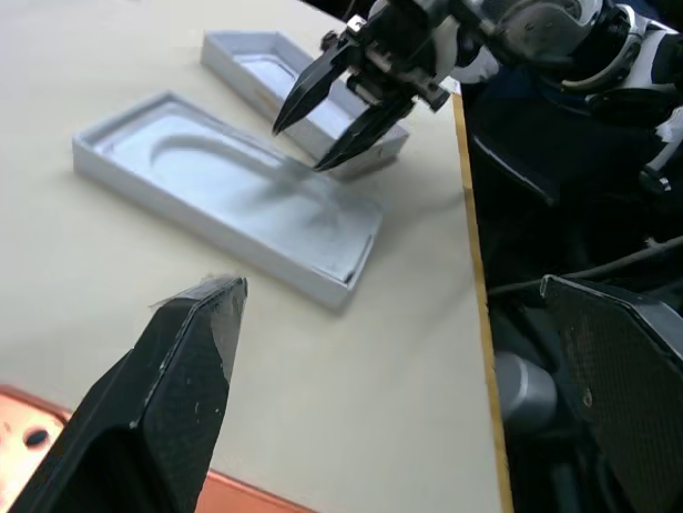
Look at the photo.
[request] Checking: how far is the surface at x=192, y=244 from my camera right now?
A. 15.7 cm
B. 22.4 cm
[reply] B
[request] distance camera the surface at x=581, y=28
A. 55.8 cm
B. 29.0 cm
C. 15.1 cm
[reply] B
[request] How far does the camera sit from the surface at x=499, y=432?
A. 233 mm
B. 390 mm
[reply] A
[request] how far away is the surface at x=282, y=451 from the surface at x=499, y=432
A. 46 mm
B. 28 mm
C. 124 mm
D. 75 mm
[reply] C
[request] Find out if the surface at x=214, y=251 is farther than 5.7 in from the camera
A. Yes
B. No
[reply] A
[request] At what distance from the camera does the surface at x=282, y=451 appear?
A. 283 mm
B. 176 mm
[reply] B
